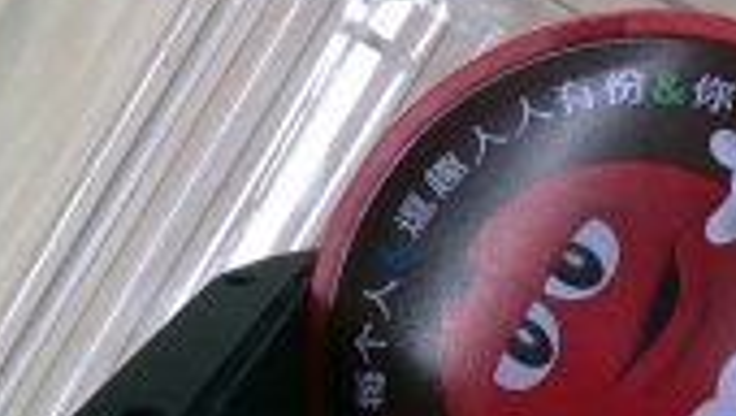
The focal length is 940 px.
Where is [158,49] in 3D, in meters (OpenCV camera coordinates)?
(-0.037, -0.028, 0.190)

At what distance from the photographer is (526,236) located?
3.06 inches

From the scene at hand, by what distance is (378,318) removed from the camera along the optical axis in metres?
0.08

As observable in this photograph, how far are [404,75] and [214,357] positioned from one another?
0.11m

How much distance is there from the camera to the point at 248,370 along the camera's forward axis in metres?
0.07

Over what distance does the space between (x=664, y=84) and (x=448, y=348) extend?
0.093ft

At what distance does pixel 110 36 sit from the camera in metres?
0.19

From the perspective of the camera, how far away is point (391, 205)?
83 millimetres

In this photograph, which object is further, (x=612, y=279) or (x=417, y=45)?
(x=417, y=45)

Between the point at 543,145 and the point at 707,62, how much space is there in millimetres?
15

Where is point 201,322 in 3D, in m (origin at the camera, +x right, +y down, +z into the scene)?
(-0.013, 0.009, 0.080)

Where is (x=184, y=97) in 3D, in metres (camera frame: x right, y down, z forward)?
(-0.032, -0.020, 0.188)

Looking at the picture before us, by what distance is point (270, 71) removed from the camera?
7.21 inches

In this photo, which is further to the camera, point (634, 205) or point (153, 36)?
point (153, 36)

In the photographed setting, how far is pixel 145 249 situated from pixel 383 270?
0.11 m

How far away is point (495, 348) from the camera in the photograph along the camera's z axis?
0.08 meters

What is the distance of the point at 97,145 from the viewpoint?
19.2cm

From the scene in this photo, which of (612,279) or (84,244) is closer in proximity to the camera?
(612,279)

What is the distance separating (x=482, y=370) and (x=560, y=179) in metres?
0.02

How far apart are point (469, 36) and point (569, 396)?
10.7cm

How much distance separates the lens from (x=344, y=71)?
179 mm
